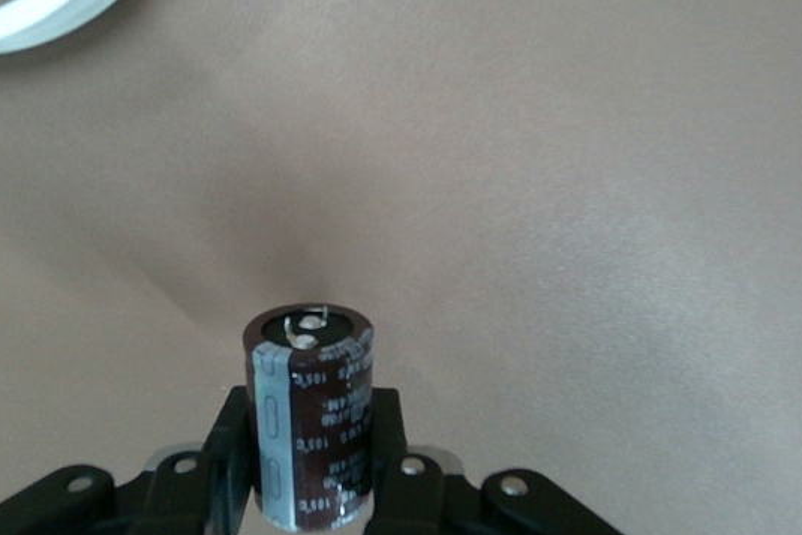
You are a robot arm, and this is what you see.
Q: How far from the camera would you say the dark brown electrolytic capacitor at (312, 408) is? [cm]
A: The depth is 12.3 cm.
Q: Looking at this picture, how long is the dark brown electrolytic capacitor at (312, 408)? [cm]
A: close to 5.2 cm
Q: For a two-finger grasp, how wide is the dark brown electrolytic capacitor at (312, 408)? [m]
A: The dark brown electrolytic capacitor at (312, 408): about 0.027 m.
